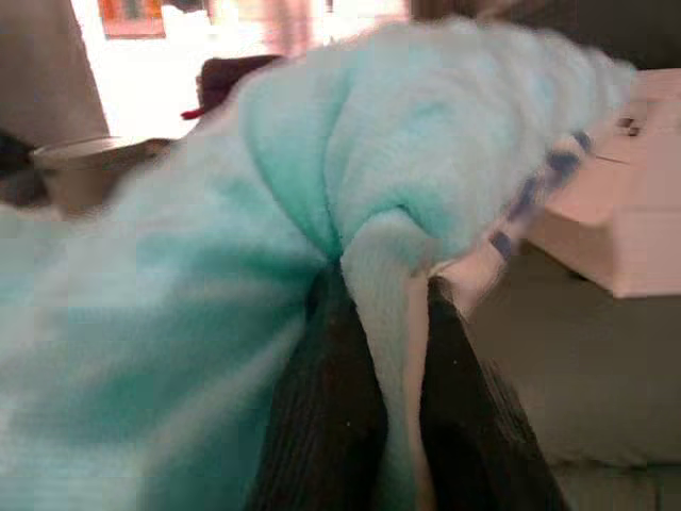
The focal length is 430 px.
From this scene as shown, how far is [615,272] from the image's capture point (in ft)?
2.089

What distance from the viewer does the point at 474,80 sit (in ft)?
0.316

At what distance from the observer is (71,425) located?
0.224ft

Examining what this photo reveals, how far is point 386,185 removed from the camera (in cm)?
7.6

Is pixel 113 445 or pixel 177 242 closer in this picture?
pixel 113 445

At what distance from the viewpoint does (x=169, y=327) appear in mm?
79

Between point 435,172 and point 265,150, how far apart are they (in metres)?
0.043

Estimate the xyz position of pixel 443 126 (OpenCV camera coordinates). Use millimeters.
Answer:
(19, -24, 83)

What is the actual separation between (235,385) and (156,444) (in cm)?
1.6

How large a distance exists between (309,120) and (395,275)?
4.9 cm

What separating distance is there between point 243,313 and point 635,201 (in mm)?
593

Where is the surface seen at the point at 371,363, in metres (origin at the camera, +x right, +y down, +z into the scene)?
(0.004, 0.016, 0.062)

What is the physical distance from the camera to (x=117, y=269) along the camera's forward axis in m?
0.087

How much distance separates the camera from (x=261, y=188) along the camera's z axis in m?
0.097

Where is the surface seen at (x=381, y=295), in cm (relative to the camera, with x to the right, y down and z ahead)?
(0.6, 0.6, 6.4)

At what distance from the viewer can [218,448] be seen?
2.79 inches

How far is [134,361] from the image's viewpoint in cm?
7.4

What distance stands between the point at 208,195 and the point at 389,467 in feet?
0.224

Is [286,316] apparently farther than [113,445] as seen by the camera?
Yes

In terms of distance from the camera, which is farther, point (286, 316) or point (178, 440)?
point (286, 316)

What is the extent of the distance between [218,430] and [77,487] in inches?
0.83
